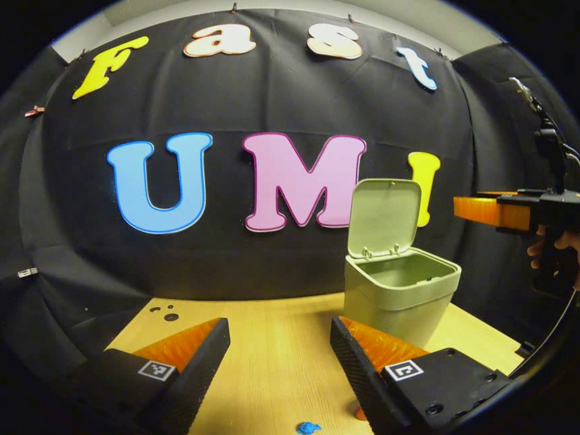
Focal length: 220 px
> What's the length of the vector from the desktop at <275, 354> to the spot at <316, 138>? [cm] Number only.
66.0
> Can you see whether the spot at <316, 138> or the spot at <188, 153> is farther from the camera?
spot at <316, 138>
> What's the difference between how far the spot at <184, 312> is and how far the desktop at <275, 354> is from the camera? [cm] Number only.
16.6
> Distance between the spot at <316, 240> and the spot at <209, 268> please
[cm] Number only.
34.0
